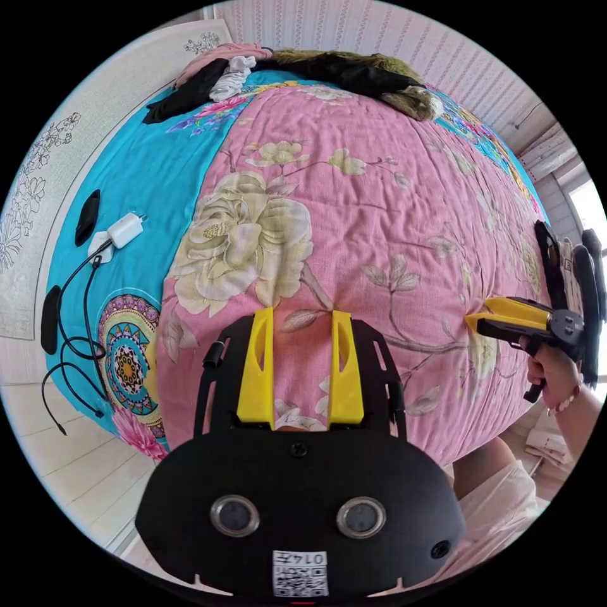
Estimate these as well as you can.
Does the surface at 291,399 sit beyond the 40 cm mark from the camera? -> no
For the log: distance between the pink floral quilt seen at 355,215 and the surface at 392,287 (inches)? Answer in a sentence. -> In the real scene, the pink floral quilt seen at 355,215 and the surface at 392,287 are separated by 3.6 in, point to point.
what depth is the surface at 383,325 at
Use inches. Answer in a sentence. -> From the viewpoint of this photo, the surface at 383,325 is 6.6 in away.
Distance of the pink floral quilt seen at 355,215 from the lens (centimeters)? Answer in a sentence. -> From the lens, the pink floral quilt seen at 355,215 is about 18.5 cm away.
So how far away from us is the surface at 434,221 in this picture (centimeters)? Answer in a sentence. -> The range from the camera to the surface at 434,221 is 19.1 cm.
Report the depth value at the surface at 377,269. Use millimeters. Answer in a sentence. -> From where the picture was taken, the surface at 377,269 is about 177 mm away.
